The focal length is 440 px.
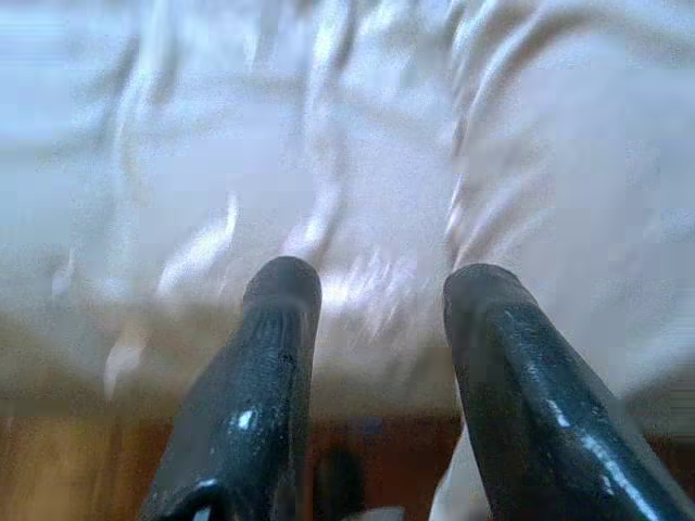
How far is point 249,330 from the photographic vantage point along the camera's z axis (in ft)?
0.23

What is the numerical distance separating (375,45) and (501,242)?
0.600ft

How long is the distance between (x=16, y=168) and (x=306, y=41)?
0.21 metres

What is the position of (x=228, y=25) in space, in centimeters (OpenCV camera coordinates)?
(-8.8, -16.9, 31.3)

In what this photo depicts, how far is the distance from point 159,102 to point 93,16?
0.09 metres

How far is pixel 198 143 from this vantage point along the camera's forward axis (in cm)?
29.0

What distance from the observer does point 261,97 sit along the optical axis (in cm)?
30.1

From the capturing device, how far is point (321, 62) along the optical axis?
1.018ft

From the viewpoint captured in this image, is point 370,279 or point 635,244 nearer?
point 635,244

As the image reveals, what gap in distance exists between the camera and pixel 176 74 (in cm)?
30.2

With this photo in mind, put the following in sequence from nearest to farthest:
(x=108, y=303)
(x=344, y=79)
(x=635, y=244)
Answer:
(x=635, y=244), (x=108, y=303), (x=344, y=79)

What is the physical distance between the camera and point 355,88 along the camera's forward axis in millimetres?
307

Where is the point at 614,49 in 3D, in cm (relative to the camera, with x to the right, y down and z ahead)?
(12.6, -10.1, 20.8)

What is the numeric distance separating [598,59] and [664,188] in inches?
2.80

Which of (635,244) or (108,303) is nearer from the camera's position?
(635,244)

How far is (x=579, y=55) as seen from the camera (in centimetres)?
21.3

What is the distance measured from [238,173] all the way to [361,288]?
0.360 ft

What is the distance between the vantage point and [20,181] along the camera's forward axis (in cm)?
27.8

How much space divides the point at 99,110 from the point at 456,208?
24.8cm

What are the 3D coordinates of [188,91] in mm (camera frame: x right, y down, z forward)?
(-112, -116, 300)

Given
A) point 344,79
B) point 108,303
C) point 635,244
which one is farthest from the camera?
point 344,79

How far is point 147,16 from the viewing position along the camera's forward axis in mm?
312
